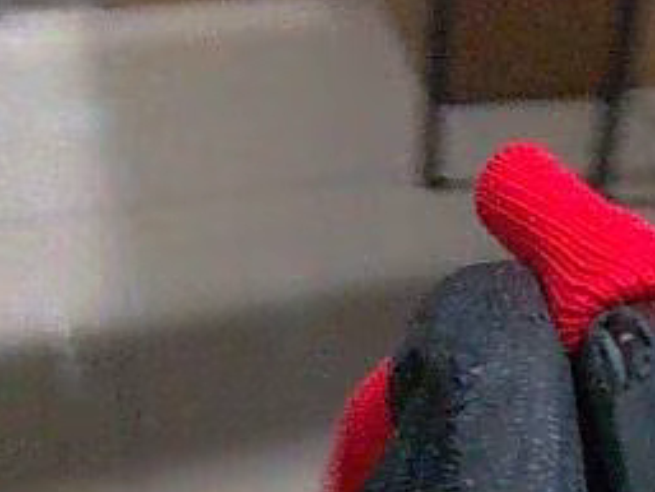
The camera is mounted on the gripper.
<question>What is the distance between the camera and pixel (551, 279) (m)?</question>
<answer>~0.085 m</answer>
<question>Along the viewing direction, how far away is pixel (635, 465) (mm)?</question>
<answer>~64 mm</answer>
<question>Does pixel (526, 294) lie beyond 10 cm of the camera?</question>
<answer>nope</answer>
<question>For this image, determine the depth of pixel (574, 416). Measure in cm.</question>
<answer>~7.0 cm</answer>
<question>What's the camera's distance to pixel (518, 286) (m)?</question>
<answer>~0.084 m</answer>
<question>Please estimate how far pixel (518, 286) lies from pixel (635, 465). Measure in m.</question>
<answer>~0.023 m</answer>
